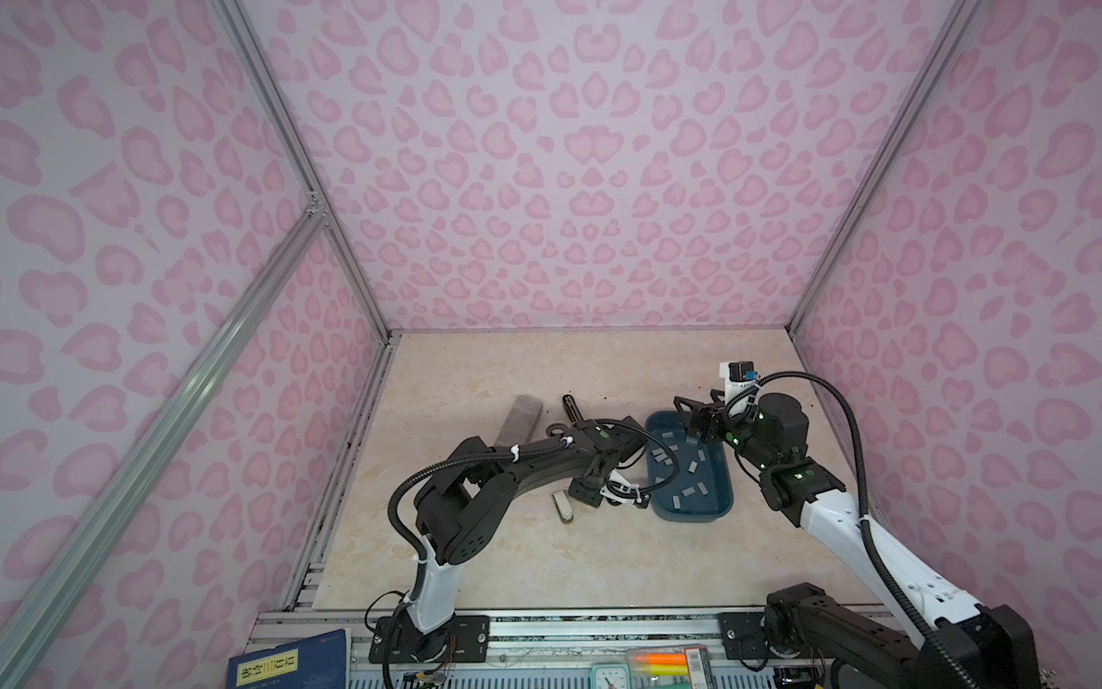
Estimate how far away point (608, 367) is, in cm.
115.4
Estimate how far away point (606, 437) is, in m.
0.676
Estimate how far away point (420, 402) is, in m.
1.082
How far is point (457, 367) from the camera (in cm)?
115.4
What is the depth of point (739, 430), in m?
0.692
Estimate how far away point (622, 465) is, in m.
0.969
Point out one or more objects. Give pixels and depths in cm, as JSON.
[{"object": "teal plastic tray", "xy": [699, 489], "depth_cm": 92.2}]
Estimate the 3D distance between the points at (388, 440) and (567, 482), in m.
0.435
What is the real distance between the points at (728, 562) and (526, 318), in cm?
79.0
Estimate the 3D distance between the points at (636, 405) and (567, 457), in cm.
49.9
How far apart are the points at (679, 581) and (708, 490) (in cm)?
19.8
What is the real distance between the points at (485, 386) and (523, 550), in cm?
42.7
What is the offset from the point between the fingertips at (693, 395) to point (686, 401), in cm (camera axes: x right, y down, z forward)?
-3.0, 0.6, -6.0
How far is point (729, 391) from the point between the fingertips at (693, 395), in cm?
10.7
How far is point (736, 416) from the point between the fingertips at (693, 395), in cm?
11.5
